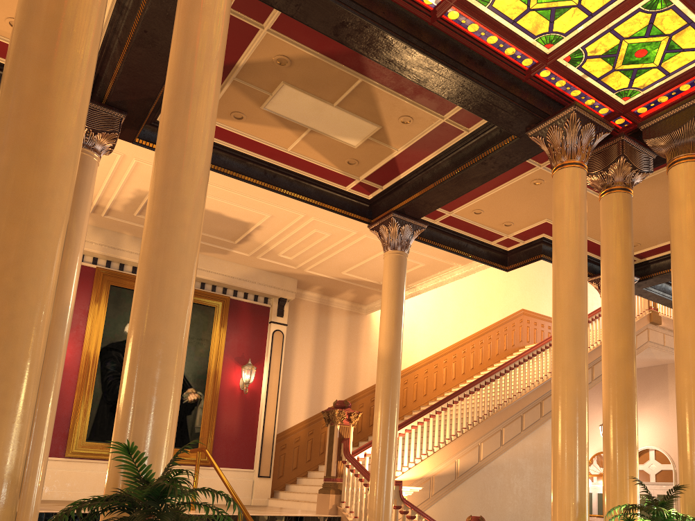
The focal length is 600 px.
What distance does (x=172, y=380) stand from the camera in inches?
143

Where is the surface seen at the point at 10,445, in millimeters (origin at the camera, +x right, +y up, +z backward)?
(-1333, -738, -2414)

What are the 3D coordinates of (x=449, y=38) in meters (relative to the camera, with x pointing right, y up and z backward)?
(0.94, 2.06, -6.09)

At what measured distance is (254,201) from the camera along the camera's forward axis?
9985 millimetres

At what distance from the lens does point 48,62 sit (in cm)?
295

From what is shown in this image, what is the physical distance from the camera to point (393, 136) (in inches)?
307

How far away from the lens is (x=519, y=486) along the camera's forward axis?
428 inches

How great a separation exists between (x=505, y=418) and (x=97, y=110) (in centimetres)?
830

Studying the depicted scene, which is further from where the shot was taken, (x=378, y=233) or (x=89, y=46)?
(x=378, y=233)

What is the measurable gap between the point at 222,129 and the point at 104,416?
232 inches

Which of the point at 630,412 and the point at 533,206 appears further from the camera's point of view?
the point at 533,206

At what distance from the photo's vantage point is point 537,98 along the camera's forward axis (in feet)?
21.9

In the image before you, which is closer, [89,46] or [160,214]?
[89,46]

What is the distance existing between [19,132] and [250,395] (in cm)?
1010

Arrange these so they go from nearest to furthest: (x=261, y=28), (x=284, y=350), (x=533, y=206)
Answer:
(x=261, y=28) < (x=533, y=206) < (x=284, y=350)

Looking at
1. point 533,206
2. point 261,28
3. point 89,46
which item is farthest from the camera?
point 533,206

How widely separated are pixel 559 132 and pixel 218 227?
6390 millimetres

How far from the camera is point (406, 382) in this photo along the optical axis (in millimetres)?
14765

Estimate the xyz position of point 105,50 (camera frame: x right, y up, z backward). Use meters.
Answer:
(-2.45, 2.06, -6.76)

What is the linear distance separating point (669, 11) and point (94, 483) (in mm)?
10551

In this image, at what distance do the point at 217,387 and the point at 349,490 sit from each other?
438cm

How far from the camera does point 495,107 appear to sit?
6.59 meters

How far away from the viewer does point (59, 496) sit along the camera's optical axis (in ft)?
32.9
